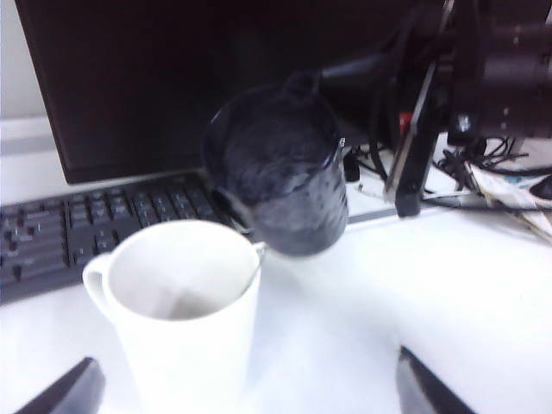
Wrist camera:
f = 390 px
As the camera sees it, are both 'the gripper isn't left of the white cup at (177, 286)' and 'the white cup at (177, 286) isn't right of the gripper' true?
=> Yes
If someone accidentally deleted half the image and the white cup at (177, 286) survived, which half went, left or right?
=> Right
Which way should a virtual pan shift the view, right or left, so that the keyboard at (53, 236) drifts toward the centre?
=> Left
